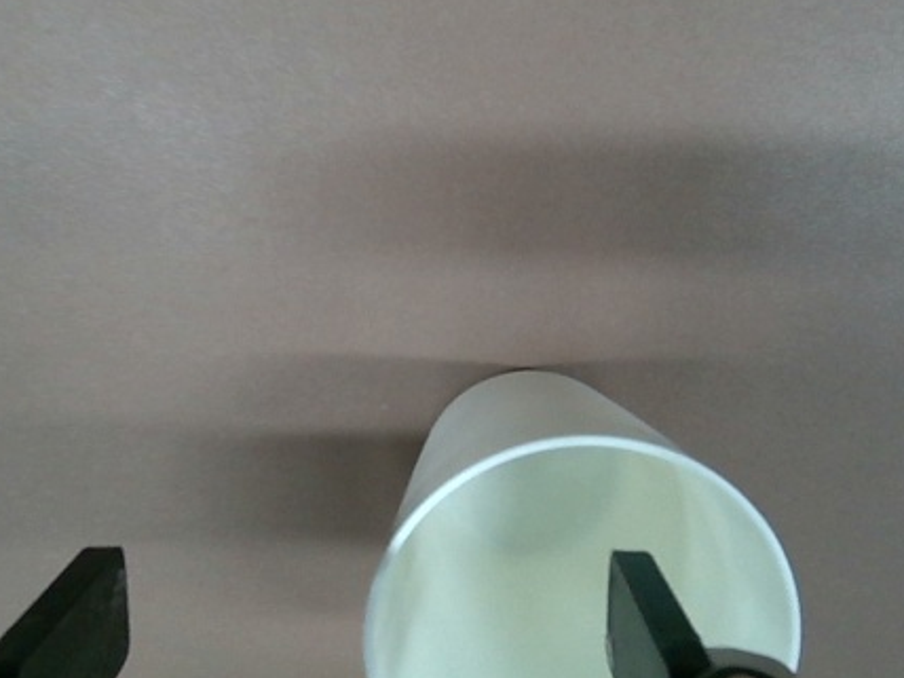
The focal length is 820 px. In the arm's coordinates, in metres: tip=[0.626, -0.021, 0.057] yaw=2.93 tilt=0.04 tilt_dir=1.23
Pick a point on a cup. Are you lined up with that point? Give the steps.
Cup: pixel (541, 478)
Going straight down, the gripper lands at: (367, 595)
Gap right in the image ≈ 0.044 m
Gap up in the image ≈ 0.002 m
Image right, in the arm's axes = (cos(yaw), sin(yaw)) = (cos(2.93), sin(2.93)) = (-0.978, 0.210)
Image up, in the arm's axes = (-sin(yaw), cos(yaw)) = (-0.210, -0.978)
Move = gap right × image right + gap up × image up = 0.044 × (-0.978, 0.210) + 0.002 × (-0.210, -0.978) = (-0.043, 0.007) m
Goal = tip + move = (0.626, -0.021) + (-0.043, 0.007) = (0.583, -0.014) m
Length of the move = √((-0.043)² + 0.007²) = 0.044 m
Lined up (within 0.02 m)? 0.044 ≥ 0.02, so no
